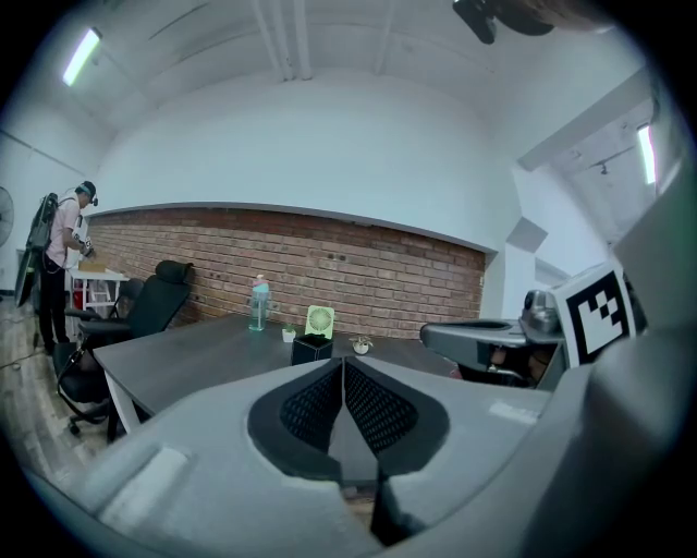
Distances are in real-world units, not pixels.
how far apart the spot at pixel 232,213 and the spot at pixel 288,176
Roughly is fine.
49cm

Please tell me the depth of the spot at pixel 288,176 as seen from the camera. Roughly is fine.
87cm

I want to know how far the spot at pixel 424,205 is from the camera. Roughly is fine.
91cm

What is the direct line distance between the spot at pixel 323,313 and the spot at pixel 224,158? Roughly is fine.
127cm

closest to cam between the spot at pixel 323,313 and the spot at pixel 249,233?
The spot at pixel 323,313

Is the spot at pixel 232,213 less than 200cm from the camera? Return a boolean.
True

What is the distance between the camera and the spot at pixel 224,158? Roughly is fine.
85cm

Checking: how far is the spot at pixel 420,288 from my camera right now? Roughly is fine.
103cm

